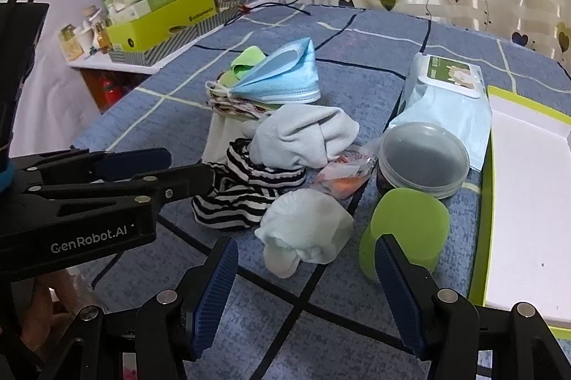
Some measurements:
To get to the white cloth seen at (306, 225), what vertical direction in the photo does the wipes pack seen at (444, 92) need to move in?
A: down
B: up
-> A
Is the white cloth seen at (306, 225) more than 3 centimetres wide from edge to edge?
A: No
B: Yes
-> B
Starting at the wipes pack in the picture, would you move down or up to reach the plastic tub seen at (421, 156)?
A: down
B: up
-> A
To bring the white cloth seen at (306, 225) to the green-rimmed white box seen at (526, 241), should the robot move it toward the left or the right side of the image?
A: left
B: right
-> B
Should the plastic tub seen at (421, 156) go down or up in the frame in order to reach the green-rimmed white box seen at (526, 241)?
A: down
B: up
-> A
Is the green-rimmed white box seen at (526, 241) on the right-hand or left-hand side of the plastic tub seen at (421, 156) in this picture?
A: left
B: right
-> B
